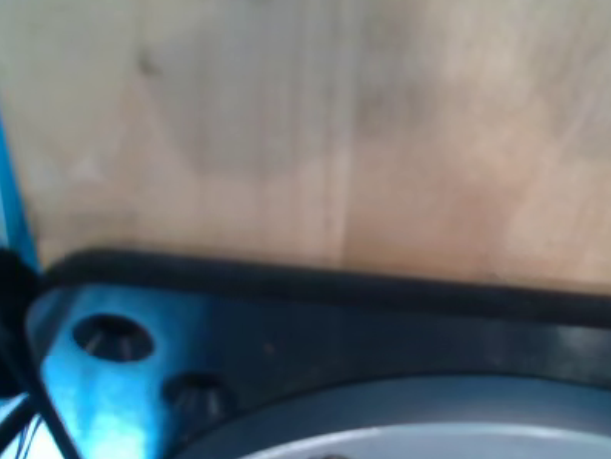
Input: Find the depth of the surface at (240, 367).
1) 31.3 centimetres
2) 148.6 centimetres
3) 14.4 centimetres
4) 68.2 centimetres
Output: 3
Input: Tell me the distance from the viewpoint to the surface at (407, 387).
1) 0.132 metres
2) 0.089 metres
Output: 1
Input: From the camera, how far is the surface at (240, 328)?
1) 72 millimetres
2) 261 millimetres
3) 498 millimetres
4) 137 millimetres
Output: 4
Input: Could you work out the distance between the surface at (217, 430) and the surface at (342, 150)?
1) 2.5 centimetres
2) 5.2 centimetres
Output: 2
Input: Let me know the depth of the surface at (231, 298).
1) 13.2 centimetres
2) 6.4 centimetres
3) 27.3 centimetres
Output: 1
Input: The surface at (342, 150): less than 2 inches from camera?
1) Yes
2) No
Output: 2
